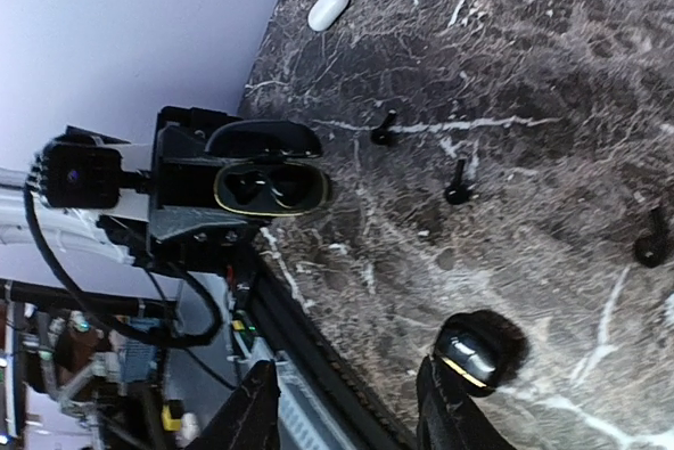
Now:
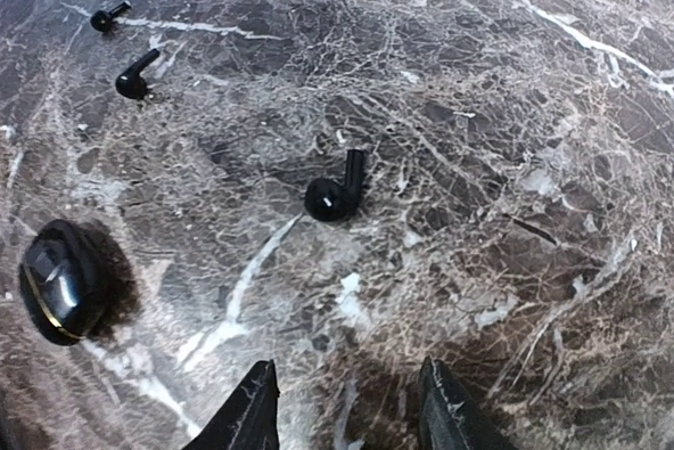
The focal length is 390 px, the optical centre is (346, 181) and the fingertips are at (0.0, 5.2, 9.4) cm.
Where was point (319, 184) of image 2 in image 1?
[642, 244]
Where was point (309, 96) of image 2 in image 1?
[605, 168]
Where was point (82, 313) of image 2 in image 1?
[500, 373]
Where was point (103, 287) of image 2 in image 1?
[509, 350]
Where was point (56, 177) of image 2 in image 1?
[420, 277]
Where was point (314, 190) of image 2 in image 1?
[640, 249]
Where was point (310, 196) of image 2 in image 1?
[638, 253]
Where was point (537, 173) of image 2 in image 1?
out of view
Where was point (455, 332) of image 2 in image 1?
out of view
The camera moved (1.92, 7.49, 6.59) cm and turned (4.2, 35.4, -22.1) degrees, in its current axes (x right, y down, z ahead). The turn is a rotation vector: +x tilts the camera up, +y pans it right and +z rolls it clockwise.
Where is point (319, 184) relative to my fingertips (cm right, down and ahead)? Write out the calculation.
Match in image 1: (642, 244)
Lens distortion: too large to triangulate
Depth ~ 13.2 cm
Right of the camera = (x - centre x) * depth / focal length = (319 - 346) * 13.2 / 390 = -0.9 cm
Down from the camera = (y - centre y) * depth / focal length = (184 - 181) * 13.2 / 390 = 0.1 cm
Offset = (right, down, depth) - fingertips = (-0.9, 0.1, 13.2) - (0.0, 5.2, 9.4) = (-0.9, -5.1, 3.8) cm
Would the fingertips close on that exact spot? no
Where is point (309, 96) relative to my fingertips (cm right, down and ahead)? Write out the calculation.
Match in image 1: (605, 168)
Lens distortion: too large to triangulate
Depth ~ 16.5 cm
Right of the camera = (x - centre x) * depth / focal length = (309 - 346) * 16.5 / 390 = -1.6 cm
Down from the camera = (y - centre y) * depth / focal length = (96 - 181) * 16.5 / 390 = -3.6 cm
Offset = (right, down, depth) - fingertips = (-1.6, -3.6, 16.5) - (0.0, 5.2, 9.4) = (-1.6, -8.8, 7.1) cm
Would the fingertips close on that exact spot? no
